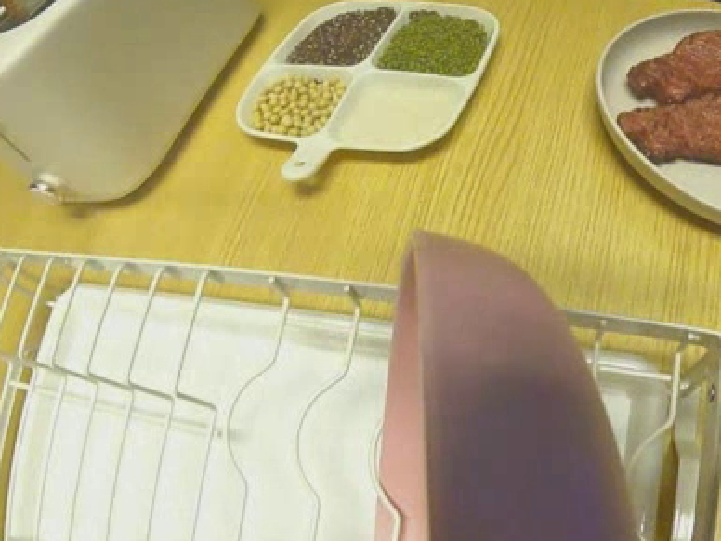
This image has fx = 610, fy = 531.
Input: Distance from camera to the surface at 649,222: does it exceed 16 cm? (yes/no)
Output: yes
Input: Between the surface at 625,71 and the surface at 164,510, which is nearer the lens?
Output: surface at 164,510
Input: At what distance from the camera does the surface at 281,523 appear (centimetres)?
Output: 27.9
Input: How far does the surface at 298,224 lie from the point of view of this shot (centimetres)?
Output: 37.6
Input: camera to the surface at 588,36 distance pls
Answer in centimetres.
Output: 41.8
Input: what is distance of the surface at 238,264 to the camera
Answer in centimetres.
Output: 37.2
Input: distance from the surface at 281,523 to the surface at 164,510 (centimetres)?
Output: 7.3
